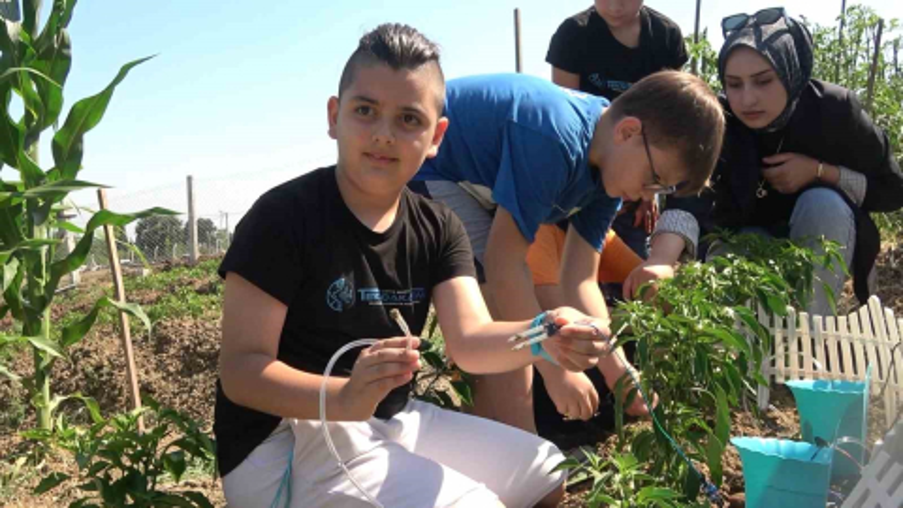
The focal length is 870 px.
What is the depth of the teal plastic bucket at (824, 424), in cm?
214.5
